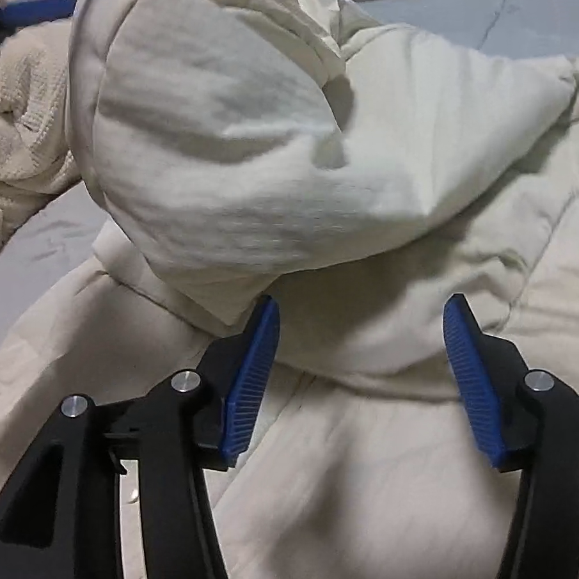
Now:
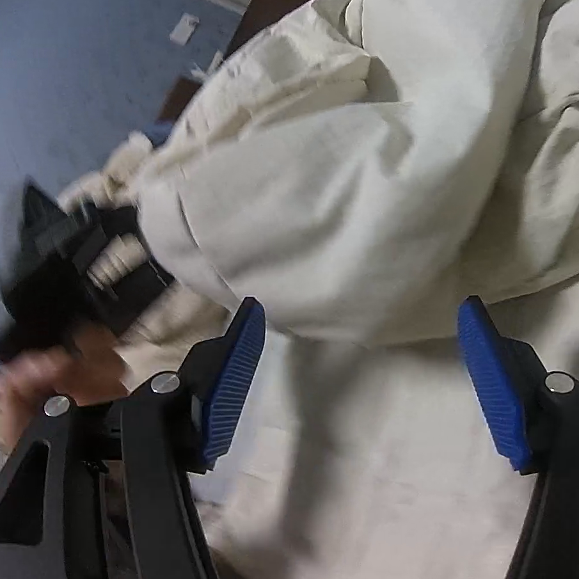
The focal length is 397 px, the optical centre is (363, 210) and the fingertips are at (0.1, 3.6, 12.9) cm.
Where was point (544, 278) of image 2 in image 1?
[370, 381]
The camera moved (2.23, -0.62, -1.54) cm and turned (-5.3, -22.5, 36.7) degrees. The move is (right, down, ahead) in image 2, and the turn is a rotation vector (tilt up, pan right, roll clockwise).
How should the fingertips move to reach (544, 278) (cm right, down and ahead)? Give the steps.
In image 1: (370, 381)
Lens distortion: too large to triangulate
Depth by eye ≈ 16.8 cm
Right of the camera ≈ 8.3 cm
Down from the camera ≈ 3.1 cm
From the fingertips = (right, down, depth) - fingertips = (8.3, 3.1, 16.8) - (0.1, 3.6, 12.9) = (8.2, -0.5, 3.9) cm
Between the fingers? no
